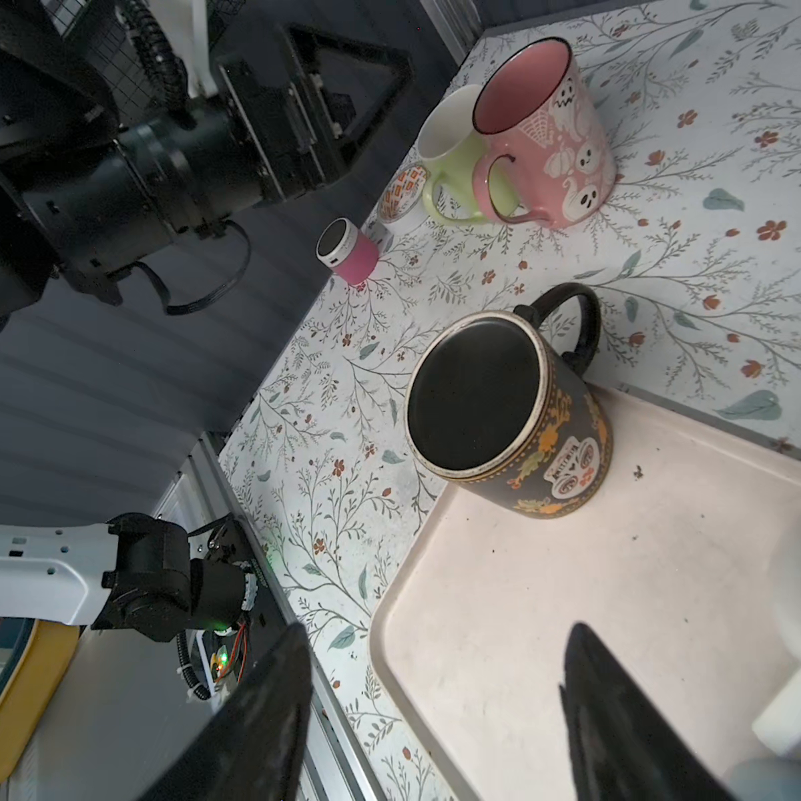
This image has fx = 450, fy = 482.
Input: quick one: does the black mug seen at (x=507, y=421) move right or left to get to the tray seen at (x=649, y=565)? Answer in JSON.
Output: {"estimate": "right"}
Input: which way would the pink mug seen at (x=538, y=126) have to go, left or right, to be in the middle of the frame horizontally? Answer in JSON.
Output: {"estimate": "left"}
Input: quick one: in the image, would the tray seen at (x=649, y=565) go down or up to get to the black mug seen at (x=507, y=421)? Answer in JSON.
Output: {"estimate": "up"}
Input: The pink mug seen at (x=538, y=126) wider than 5 centimetres? Answer in JSON.
Output: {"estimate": true}
Input: For the black mug seen at (x=507, y=421) to reach the pink mug seen at (x=538, y=126), which vertical direction in the image does it need to move? Answer in JSON.
Output: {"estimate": "up"}
